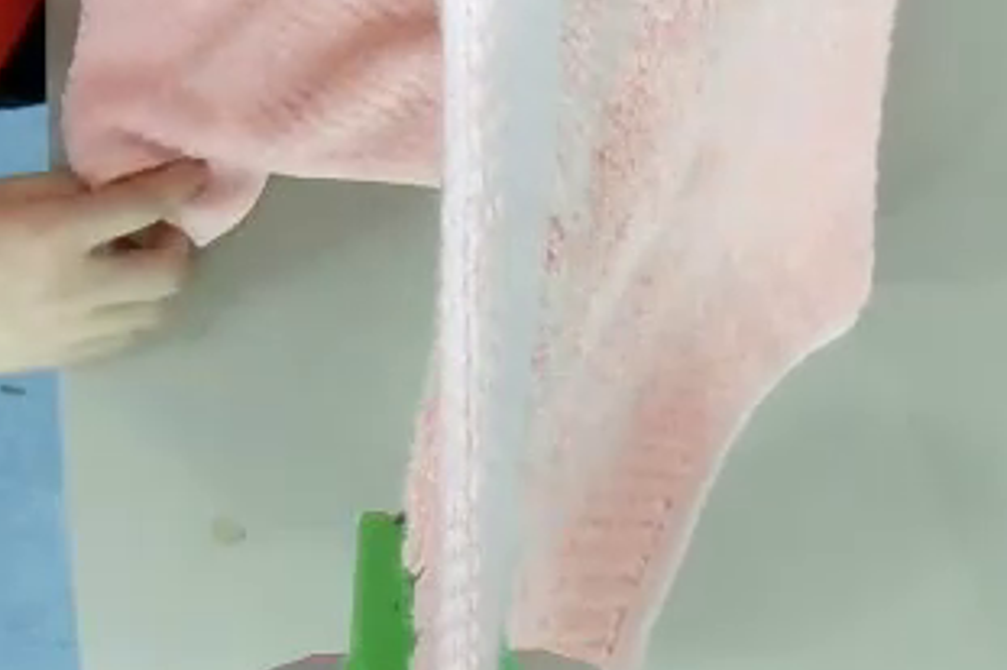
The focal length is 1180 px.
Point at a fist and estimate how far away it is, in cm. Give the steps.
Location: (46, 273)
Edges: (52, 172), (76, 361)
Apparent span = sqrt((76 - 52)^2 + (361 - 172)^2) = 191 px
True span: about 9.0 cm
Distance = focal length * true span / apparent span = 1180 * 9.0 / 191 = 55.6 cm
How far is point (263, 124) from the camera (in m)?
0.543
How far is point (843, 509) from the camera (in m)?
0.512
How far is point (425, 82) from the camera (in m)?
0.517
